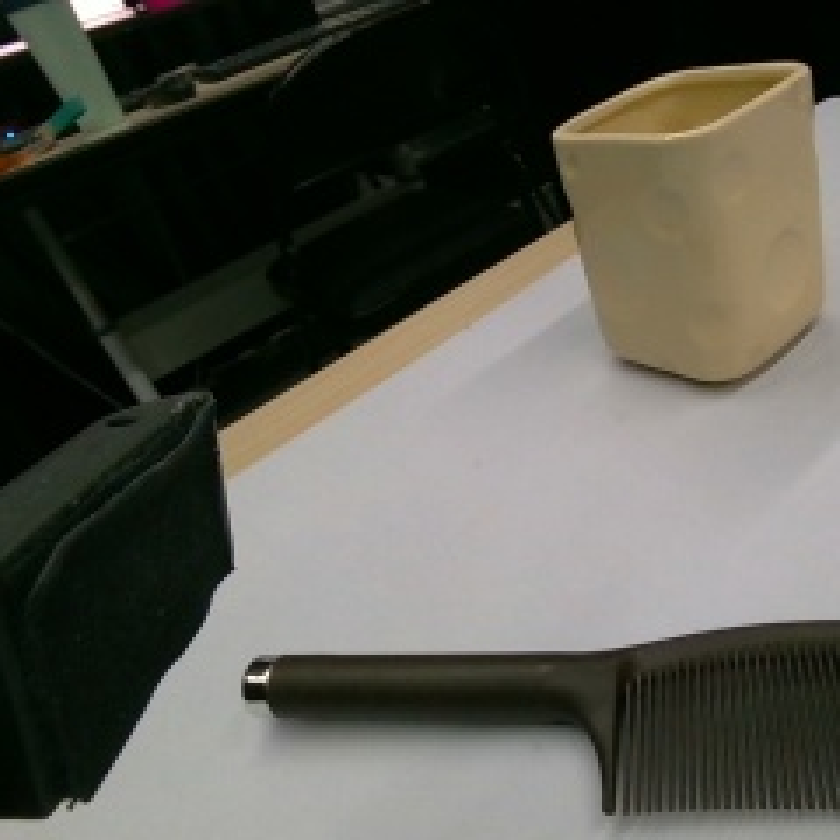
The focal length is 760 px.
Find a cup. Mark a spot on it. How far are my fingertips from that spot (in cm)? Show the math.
Where the fingertips would meet: at (600, 434), depth ≈ 11.2 cm
Cup: at (701, 218), depth ≈ 27.5 cm
Ahead = object depth − fingertip depth = 27.5 − 11.2 = 16.3 cm
Right of the fingertips ≈ 5.1 cm
Down from the fingertips ≈ -7.5 cm
Total distance = √(ahead² + right² + down²) = √(16.3² + 5.1² + (-7.5)²) = 18.7 cm
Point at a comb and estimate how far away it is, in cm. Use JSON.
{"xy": [701, 719], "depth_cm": 19.5}
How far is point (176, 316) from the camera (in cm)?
155.7
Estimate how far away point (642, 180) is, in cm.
28.0
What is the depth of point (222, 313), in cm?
162.4
